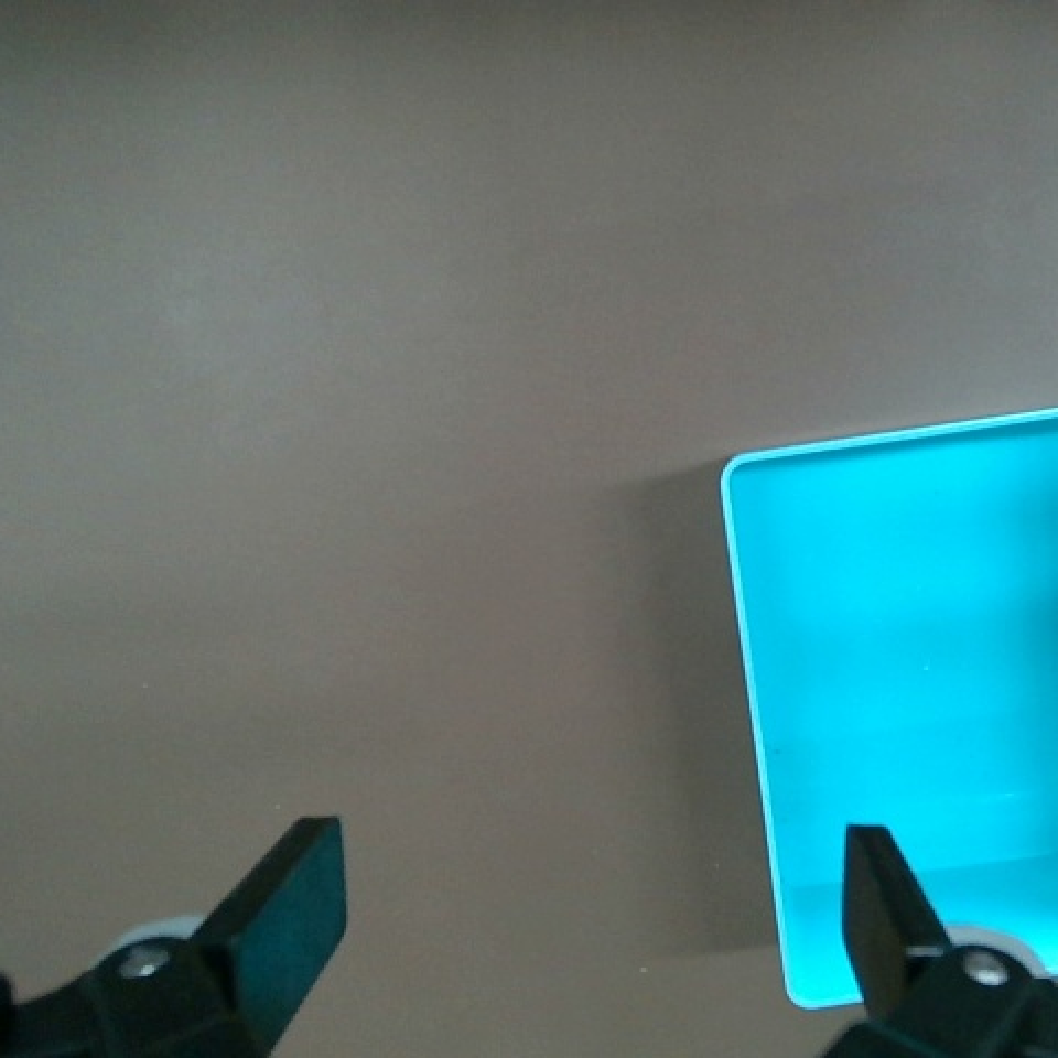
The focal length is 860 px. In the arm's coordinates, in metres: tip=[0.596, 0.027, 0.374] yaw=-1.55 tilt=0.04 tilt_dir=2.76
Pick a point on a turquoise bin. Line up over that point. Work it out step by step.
Turquoise bin: at (968, 596)
Going straight down, the gripper lands at: (643, 536)
Gap right in the picture ≈ 0.206 m
Gap up in the picture ≈ -0.039 m
Picture right, in the arm's axes = (cos(yaw), sin(yaw)) = (cos(-1.55), sin(-1.55)) = (0.021, -1.000)
Picture up, in the arm's axes = (-sin(yaw), cos(yaw)) = (1.000, 0.021)
Move = gap right * picture right + gap up * picture up = 0.206 * (0.021, -1.000) + (-0.039) * (1.000, 0.021) = (-0.035, -0.207) m
Goal = tip + move = (0.596, 0.027) + (-0.035, -0.207) = (0.561, -0.180) m
Distance to move = sqrt((-0.035)^2 + (-0.207)^2) = 0.210 m
Lined up before the move (within 0.02 m)? 0.210 >= 0.02, so no
